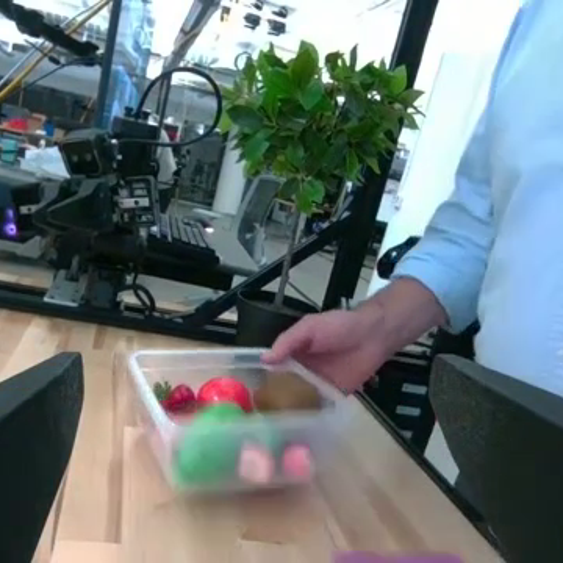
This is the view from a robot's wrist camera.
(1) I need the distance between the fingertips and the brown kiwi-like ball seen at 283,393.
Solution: ~0.388 meters
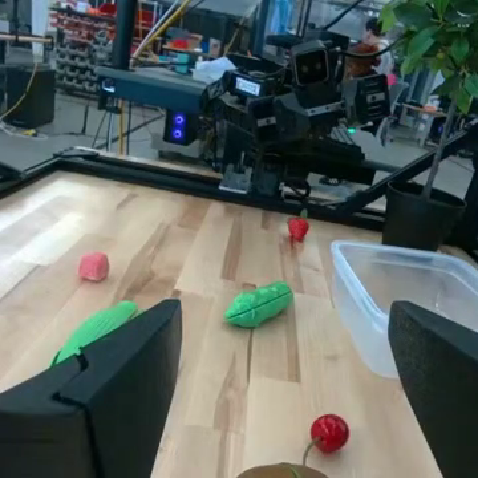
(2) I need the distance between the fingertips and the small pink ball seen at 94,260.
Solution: ~0.371 meters
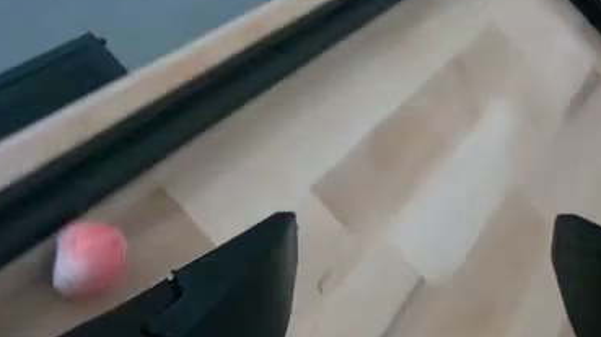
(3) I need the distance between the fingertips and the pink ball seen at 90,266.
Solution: ~0.139 meters
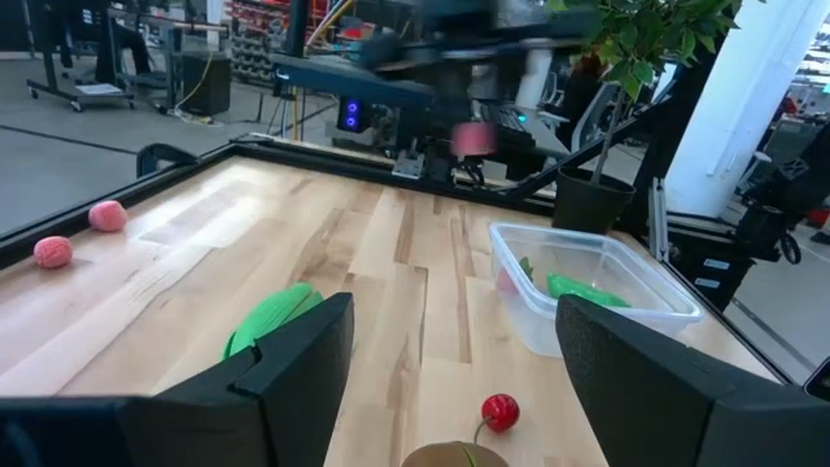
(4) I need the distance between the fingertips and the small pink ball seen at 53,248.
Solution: ~0.414 meters
